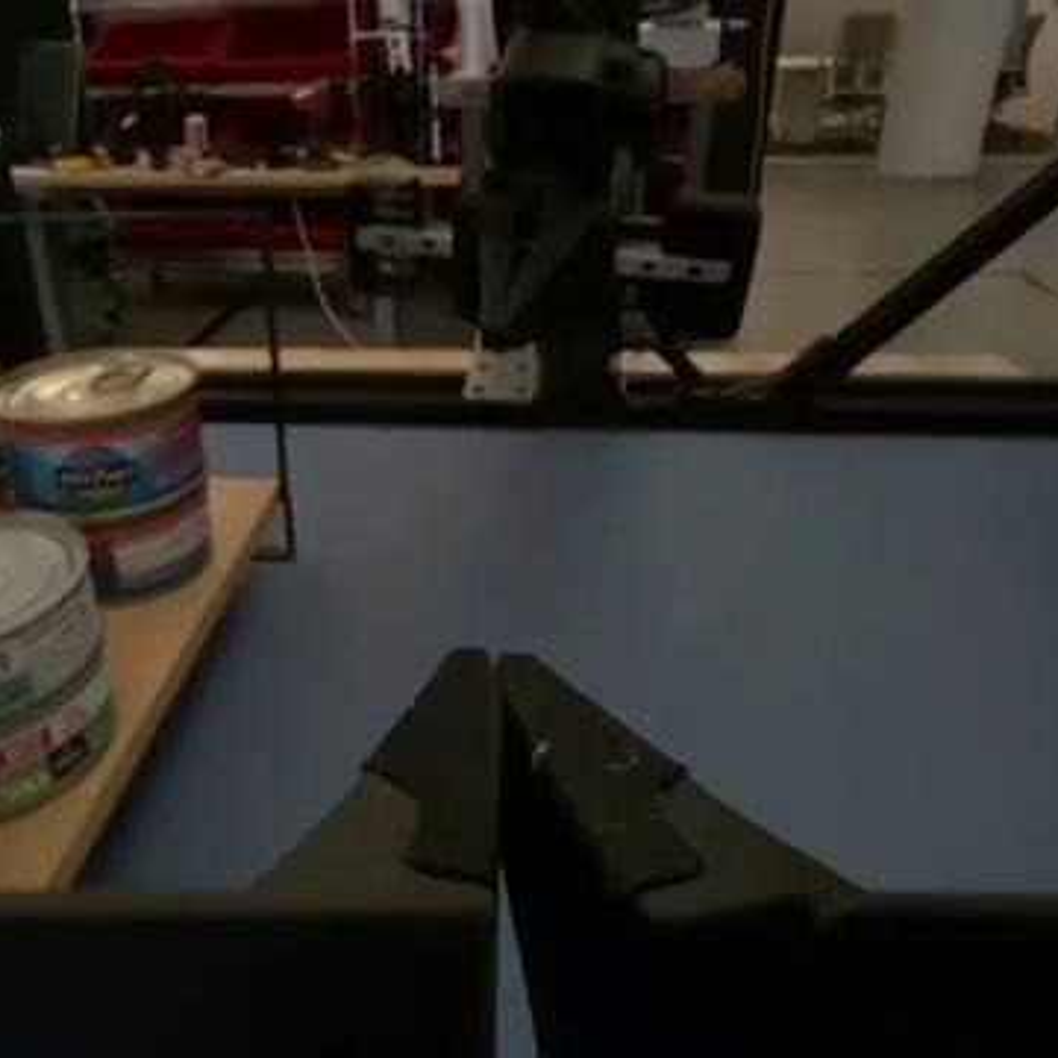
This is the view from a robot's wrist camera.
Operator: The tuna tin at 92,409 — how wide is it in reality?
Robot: 7.5 cm.
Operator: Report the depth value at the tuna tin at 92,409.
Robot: 36.3 cm.
